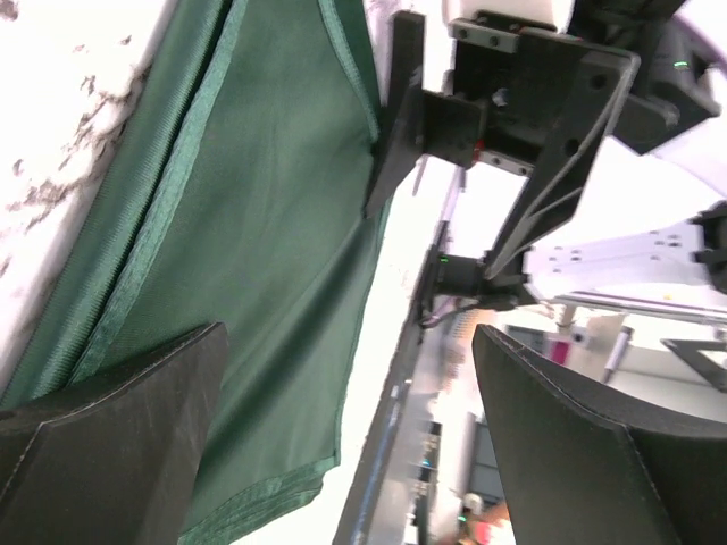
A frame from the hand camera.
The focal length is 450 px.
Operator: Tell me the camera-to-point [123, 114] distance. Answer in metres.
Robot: 0.106 m
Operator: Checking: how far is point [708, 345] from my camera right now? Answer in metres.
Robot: 0.934 m
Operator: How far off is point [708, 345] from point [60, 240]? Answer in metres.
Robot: 1.164 m
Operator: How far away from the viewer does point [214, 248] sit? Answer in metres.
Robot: 0.142 m
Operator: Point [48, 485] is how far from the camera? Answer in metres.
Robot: 0.067 m
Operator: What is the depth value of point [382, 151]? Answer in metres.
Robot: 0.286 m
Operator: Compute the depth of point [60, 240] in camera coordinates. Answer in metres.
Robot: 0.095 m
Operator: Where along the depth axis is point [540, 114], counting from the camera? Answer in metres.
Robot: 0.258 m
